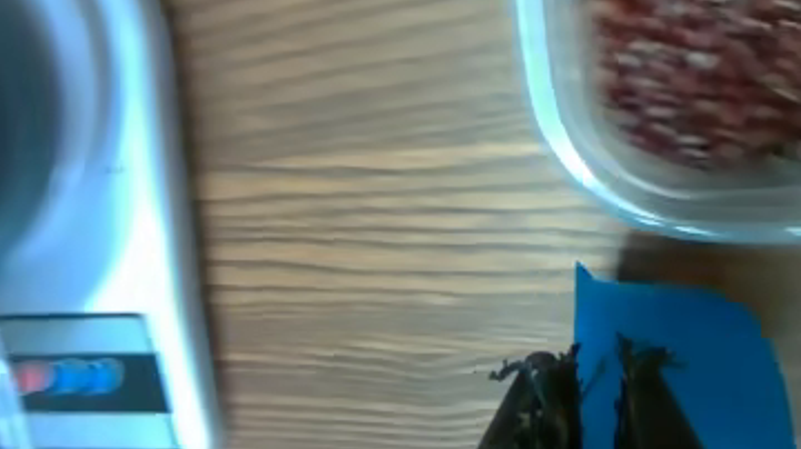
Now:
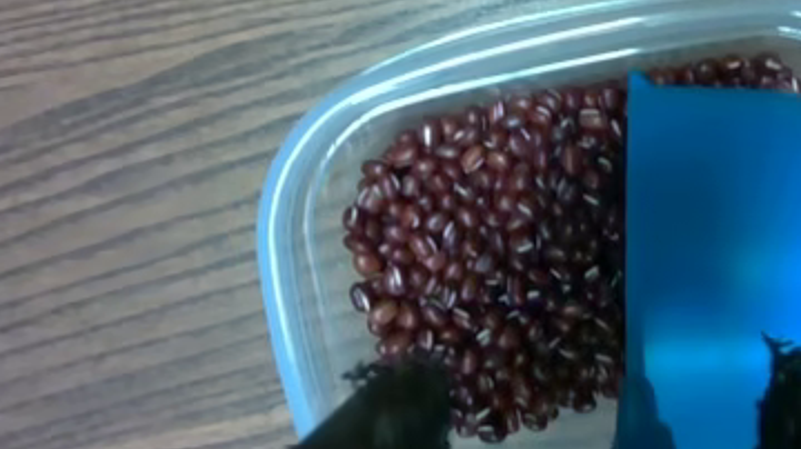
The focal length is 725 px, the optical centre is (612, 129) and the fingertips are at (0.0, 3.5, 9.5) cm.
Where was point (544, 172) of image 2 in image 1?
out of view
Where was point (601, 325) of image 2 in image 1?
out of view
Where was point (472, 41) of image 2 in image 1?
out of view
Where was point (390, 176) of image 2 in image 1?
out of view
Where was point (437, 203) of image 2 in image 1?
out of view
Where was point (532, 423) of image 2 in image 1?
[750, 154]
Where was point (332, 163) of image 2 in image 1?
out of view
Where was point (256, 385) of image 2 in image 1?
[467, 118]
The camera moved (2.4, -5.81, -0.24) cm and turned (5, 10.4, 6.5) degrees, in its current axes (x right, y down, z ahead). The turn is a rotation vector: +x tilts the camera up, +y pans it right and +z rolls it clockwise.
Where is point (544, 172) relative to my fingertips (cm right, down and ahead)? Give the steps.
In image 1: out of view, so can't triangulate
Depth by eye ≈ 19.1 cm
Right of the camera = (x - centre x) · depth / focal length = (544 - 612) · 19.1 / 725 = -1.8 cm
Down from the camera = (y - centre y) · depth / focal length = (172 - 129) · 19.1 / 725 = 1.1 cm
From the fingertips = (right, down, depth) - fingertips = (-1.8, 1.1, 19.1) - (0.0, 3.5, 9.5) = (-1.8, -2.4, 9.6) cm
Is that point where the fingertips would close? no
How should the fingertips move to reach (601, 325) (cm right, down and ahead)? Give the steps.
In image 1: out of view, so can't triangulate
Depth by eye ≈ 19.8 cm
Right of the camera = (x - centre x) · depth / focal length = (601 - 612) · 19.8 / 725 = -0.3 cm
Down from the camera = (y - centre y) · depth / focal length = (325 - 129) · 19.8 / 725 = 5.4 cm
From the fingertips = (right, down, depth) - fingertips = (-0.3, 5.4, 19.8) - (0.0, 3.5, 9.5) = (-0.3, 1.9, 10.3) cm
Is that point where the fingertips would close? no
